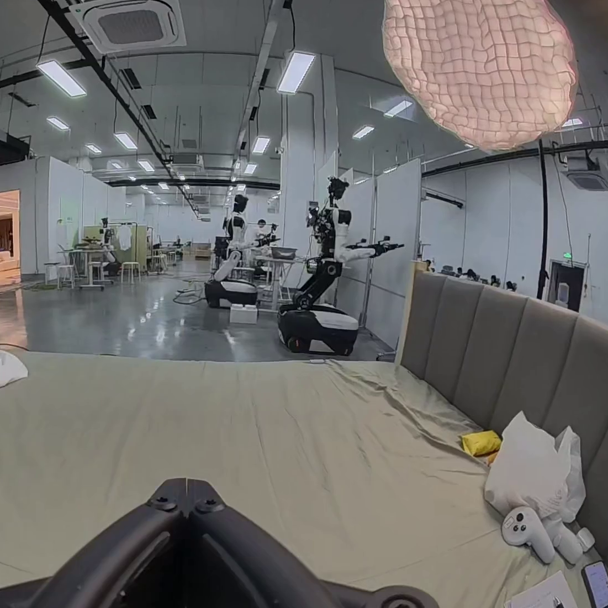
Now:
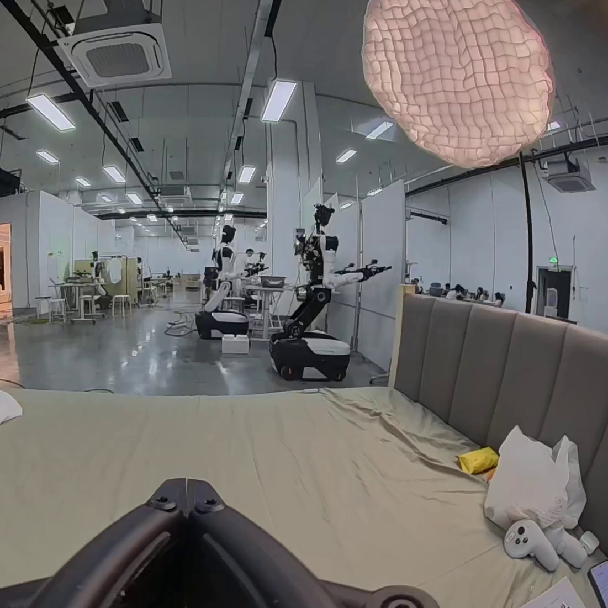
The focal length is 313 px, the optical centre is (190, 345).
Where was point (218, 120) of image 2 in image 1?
[234, 90]
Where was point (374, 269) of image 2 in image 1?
[386, 246]
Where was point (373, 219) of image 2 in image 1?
[387, 196]
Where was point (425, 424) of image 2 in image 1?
[429, 402]
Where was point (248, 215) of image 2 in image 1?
[261, 186]
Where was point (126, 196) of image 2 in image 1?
[138, 163]
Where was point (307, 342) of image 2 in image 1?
[315, 314]
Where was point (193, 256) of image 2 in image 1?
[204, 225]
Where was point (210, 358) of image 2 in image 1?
[217, 327]
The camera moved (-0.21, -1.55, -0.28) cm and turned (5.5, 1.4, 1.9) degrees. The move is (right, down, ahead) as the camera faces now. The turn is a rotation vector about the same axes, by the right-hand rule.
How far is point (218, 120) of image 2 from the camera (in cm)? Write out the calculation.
Same point in image 1: (234, 90)
Lens distortion: too large to triangulate
Depth ≈ 560.9 cm
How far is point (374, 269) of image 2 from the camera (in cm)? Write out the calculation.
Same point in image 1: (386, 246)
Lens distortion: too large to triangulate
Depth ≈ 225.0 cm
